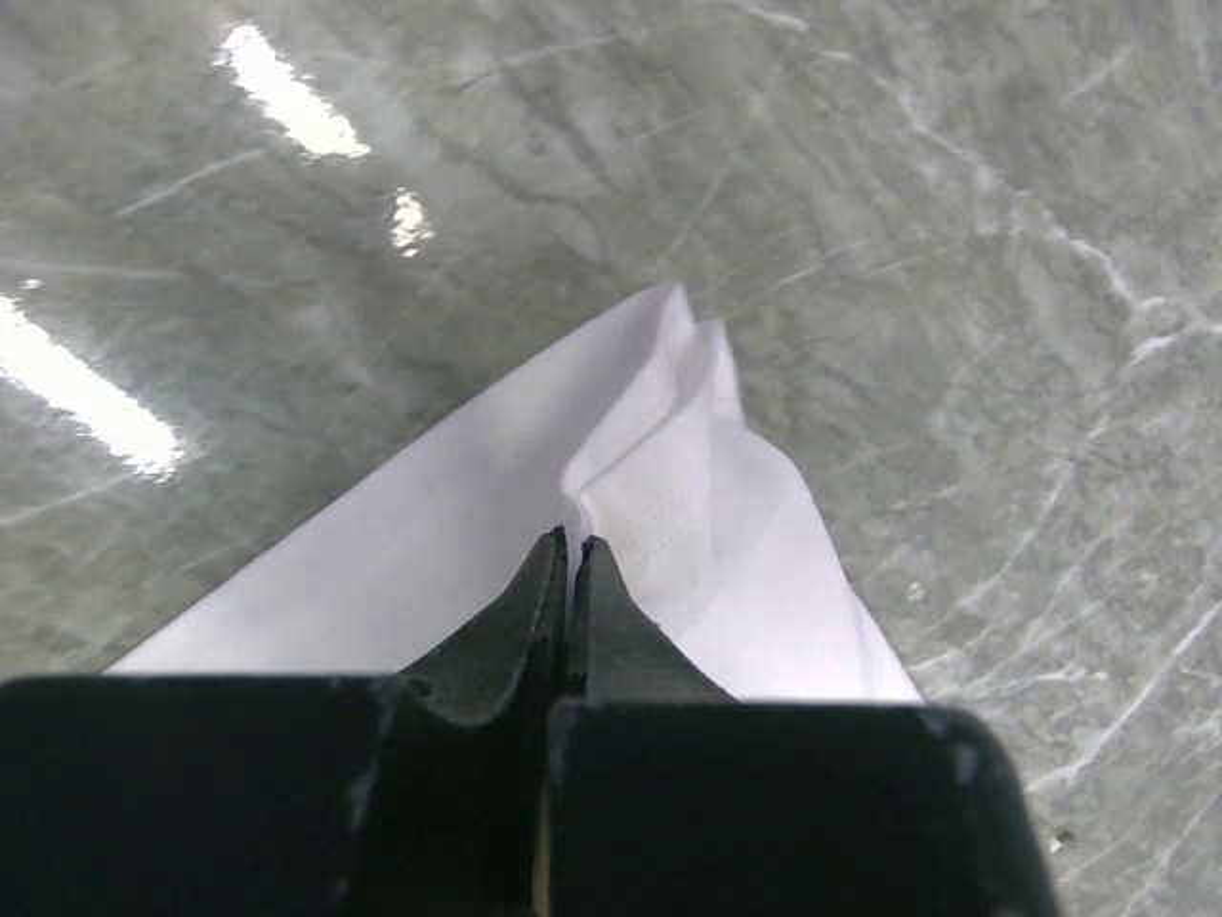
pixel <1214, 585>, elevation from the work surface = 0.0 centimetres.
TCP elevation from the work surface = 4.7 centimetres.
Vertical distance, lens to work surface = 17.7 centimetres.
